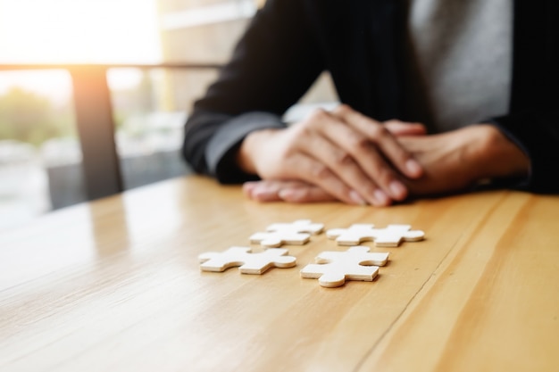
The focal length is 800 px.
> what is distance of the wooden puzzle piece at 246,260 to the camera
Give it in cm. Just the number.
48.5
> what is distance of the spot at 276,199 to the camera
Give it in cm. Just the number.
65.0
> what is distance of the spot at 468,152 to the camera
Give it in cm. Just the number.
62.3
